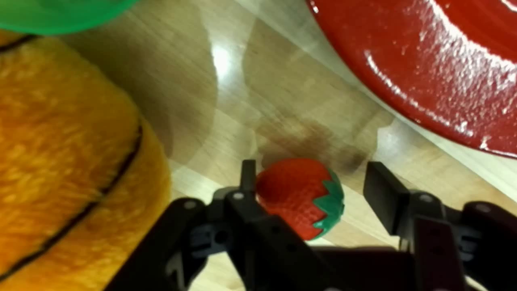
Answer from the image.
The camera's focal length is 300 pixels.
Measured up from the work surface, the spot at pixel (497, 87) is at 2.0 cm.
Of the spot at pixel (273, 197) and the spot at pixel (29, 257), the spot at pixel (29, 257) is higher.
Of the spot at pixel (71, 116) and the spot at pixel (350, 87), the spot at pixel (350, 87) is lower.
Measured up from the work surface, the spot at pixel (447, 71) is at 2.1 cm.
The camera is 13.4 cm above the work surface.
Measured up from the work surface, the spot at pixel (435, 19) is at 1.8 cm.
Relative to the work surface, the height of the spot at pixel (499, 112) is 2.2 cm.
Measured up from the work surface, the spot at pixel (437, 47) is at 2.0 cm.
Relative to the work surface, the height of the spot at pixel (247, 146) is 0.0 cm.
